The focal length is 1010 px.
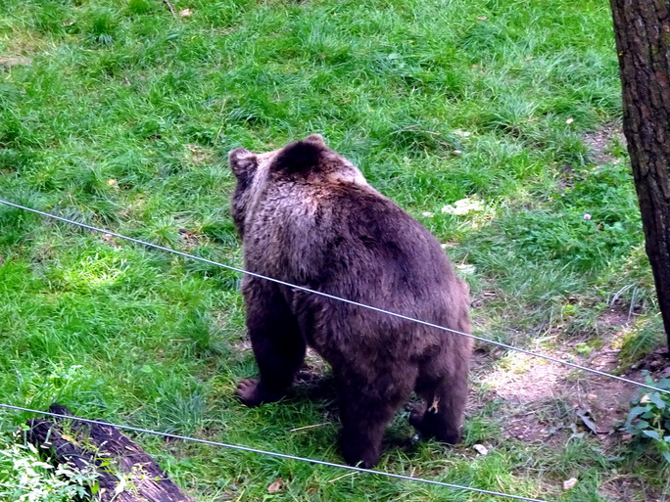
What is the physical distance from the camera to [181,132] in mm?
7700

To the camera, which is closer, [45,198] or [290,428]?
[290,428]

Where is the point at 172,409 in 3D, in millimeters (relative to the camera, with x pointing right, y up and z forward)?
(-858, -840, 5281)

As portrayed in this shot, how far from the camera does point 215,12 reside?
905 cm

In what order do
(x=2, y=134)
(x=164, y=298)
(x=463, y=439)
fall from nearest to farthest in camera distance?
(x=463, y=439), (x=164, y=298), (x=2, y=134)

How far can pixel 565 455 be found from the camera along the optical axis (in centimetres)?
500

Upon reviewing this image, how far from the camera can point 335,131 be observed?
7.67 meters

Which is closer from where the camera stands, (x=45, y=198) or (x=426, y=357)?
(x=426, y=357)

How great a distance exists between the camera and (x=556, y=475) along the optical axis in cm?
492

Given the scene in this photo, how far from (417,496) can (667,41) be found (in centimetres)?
233

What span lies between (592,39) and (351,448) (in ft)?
16.7

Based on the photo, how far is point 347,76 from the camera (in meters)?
8.29

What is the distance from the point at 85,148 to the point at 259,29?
2141mm

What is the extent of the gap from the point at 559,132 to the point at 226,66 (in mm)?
2776

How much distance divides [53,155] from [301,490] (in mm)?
3685

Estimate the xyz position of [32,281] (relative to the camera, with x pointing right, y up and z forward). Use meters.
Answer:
(-1.87, -0.19, 6.16)

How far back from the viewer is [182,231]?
684 centimetres

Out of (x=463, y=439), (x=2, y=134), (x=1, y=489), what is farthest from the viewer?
(x=2, y=134)

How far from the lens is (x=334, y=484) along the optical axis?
482cm

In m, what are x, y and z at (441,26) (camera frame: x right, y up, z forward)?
(0.91, 1.93, 8.81)

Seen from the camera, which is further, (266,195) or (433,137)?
(433,137)

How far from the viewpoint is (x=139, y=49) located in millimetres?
8537

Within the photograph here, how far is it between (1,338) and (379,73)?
13.1 ft
